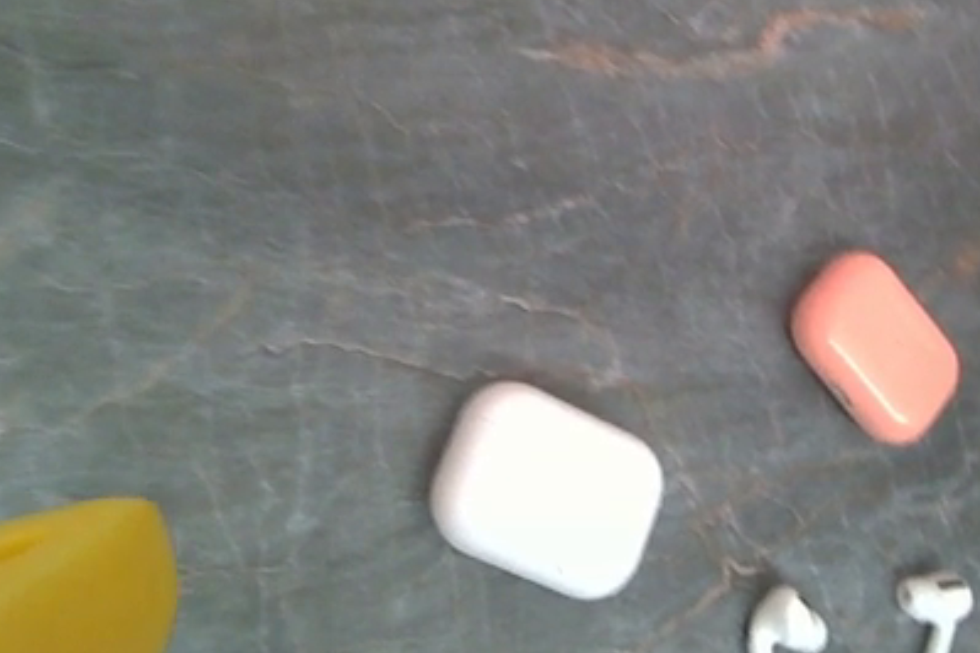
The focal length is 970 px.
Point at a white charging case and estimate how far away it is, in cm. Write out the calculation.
Position in the image: (546, 492)
Edge pixels: (445, 448), (649, 533)
Apparent span = sqrt((649 - 445)^2 + (533 - 448)^2) = 221 px
True span ≈ 5.9 cm
Depth = focal length * true span / apparent span = 970 * 5.9 / 221 = 25.9 cm
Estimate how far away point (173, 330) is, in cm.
23.4
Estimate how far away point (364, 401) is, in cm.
25.0
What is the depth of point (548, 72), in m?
0.304
